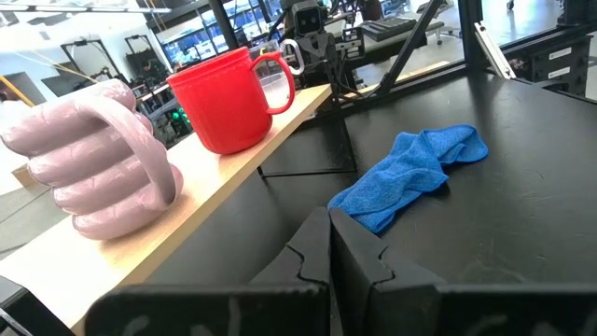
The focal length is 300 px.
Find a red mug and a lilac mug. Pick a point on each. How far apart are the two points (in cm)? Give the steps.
Red mug: pixel (216, 88), depth ≈ 27.8 cm
Lilac mug: pixel (86, 140), depth ≈ 19.9 cm
Gap across the image ≈ 8.6 cm
Depth gap = 27.8 - 19.9 = 7.9 cm
Total distance = √(gap across the image² + depth gap²) = √(8.6² + 7.9²) = 11.7 cm
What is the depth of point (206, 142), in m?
0.313
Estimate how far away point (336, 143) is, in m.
0.618
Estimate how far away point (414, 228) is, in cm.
34.2
